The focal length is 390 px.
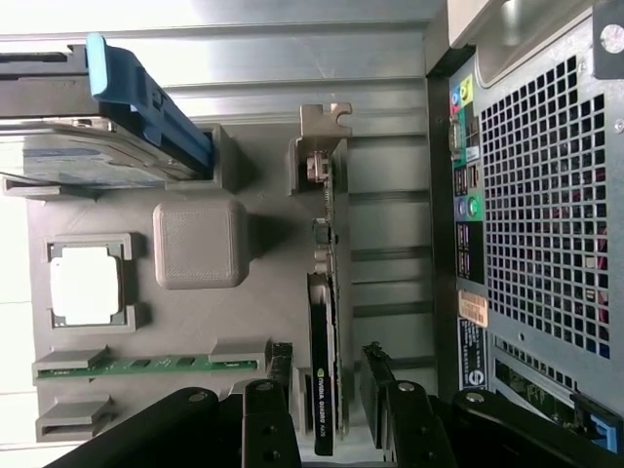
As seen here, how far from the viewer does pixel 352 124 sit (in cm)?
27.0

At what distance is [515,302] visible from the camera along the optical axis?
0.192m

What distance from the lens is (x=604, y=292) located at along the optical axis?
133 mm

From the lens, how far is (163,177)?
0.712 ft

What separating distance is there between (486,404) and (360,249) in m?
0.181

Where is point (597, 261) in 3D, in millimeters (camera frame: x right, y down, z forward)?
(102, 8, 136)

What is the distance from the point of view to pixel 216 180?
0.223 m

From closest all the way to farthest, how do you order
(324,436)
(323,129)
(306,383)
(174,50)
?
(323,129), (324,436), (306,383), (174,50)

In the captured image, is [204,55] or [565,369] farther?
[204,55]

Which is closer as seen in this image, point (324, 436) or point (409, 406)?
point (409, 406)

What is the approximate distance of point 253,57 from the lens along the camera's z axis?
0.267 meters

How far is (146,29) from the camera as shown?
0.868 ft

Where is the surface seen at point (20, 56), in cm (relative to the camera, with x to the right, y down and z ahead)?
(-8.5, -5.3, 11.1)

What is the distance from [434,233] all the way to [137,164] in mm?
182

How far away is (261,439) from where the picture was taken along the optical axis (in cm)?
7.9

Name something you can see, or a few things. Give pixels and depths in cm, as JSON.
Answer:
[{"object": "gpu", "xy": [323, 409], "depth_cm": 19.4}]

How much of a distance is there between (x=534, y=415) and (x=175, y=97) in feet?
0.883

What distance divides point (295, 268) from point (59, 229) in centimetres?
16.1
